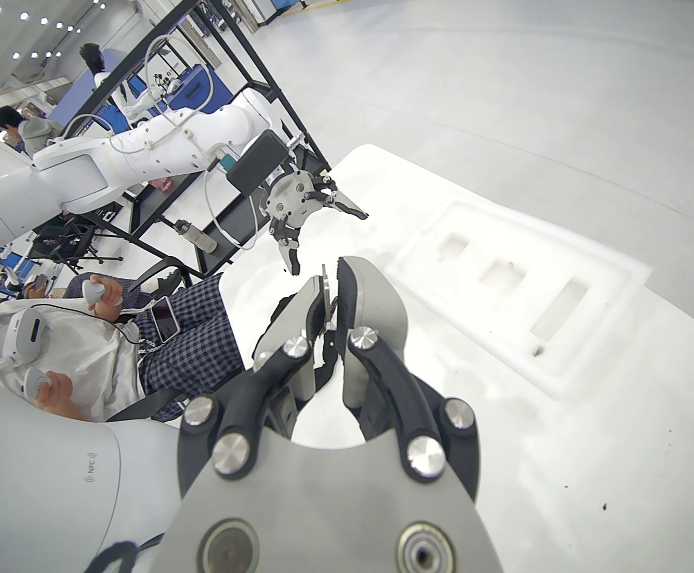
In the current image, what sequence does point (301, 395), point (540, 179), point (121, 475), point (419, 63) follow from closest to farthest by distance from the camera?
1. point (301, 395)
2. point (121, 475)
3. point (540, 179)
4. point (419, 63)

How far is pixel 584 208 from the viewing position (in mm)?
908

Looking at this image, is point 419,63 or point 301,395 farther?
point 419,63

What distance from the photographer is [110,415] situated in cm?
71.5

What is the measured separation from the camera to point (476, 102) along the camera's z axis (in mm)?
1397

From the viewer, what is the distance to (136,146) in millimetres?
356

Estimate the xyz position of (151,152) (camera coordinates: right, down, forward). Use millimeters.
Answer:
(-272, -177, 360)

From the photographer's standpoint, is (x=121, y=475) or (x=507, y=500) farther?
(x=121, y=475)

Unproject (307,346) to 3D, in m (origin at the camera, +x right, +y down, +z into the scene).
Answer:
(-0.011, 0.023, 0.085)

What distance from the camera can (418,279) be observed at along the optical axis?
445 millimetres

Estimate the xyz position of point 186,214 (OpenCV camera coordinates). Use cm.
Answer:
(-151.0, -59.6, 250.8)

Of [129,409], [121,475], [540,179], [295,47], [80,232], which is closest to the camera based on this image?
[121,475]

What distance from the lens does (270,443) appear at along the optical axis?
62 mm

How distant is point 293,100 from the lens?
2.575 meters

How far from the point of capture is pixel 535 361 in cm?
31.7

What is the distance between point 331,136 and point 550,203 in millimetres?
1511

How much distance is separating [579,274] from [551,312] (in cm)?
6.7

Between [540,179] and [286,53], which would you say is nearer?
[540,179]

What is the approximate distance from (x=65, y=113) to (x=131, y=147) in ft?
16.409

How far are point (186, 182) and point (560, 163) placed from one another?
4.951 ft

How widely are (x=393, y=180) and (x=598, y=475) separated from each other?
0.601m

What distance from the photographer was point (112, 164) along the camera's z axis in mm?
367

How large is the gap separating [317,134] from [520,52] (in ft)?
4.644
